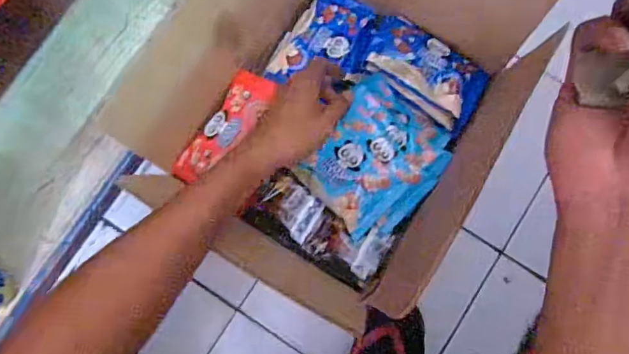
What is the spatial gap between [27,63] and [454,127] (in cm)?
65.3

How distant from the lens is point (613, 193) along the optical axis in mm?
213

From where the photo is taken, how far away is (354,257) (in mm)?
588

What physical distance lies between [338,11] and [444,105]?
18.6 cm

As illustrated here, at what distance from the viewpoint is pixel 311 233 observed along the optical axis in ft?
1.976

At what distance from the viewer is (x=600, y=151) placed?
21.9cm

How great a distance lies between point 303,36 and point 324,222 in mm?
245

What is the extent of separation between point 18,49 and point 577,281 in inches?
32.12

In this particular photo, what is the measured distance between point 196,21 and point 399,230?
1.126ft

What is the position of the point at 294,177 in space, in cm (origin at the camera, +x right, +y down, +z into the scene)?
(-2.6, 0.0, 61.7)

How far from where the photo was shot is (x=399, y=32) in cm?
60.8

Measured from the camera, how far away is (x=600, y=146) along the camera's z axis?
8.69 inches

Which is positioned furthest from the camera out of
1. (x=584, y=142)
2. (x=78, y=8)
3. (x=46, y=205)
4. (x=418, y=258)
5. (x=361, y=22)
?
(x=78, y=8)

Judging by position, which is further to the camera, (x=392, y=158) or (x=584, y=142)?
(x=392, y=158)

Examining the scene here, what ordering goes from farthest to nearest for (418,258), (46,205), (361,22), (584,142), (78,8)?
(78,8)
(46,205)
(361,22)
(418,258)
(584,142)

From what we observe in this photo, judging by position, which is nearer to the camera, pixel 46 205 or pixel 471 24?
pixel 471 24

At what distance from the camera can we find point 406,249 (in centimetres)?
57.7

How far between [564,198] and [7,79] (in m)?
0.806

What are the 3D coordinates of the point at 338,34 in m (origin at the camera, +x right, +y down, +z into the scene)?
(0.032, -0.185, 0.637)

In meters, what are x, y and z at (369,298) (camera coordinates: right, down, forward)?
(0.065, 0.144, 0.574)

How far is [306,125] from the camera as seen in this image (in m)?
0.453

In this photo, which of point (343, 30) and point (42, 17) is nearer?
point (343, 30)

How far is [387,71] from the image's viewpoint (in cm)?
59.1
